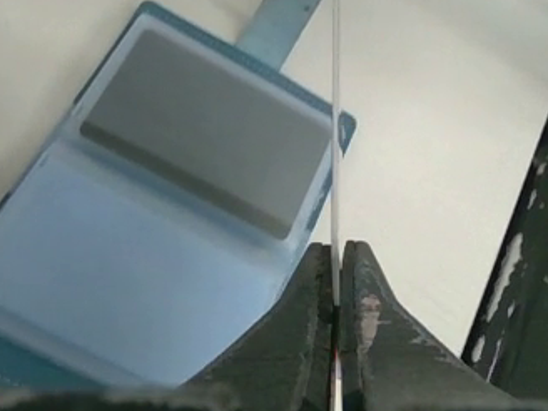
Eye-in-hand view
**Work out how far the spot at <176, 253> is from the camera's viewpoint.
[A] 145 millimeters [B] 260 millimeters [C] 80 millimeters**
[B]

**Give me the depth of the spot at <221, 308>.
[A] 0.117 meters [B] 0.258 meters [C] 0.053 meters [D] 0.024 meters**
[B]

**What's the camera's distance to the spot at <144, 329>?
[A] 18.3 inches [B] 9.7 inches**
[B]

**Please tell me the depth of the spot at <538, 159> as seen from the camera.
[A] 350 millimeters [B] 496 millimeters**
[A]

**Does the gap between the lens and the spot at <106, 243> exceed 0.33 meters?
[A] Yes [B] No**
[B]

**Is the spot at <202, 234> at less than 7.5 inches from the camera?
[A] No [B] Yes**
[A]

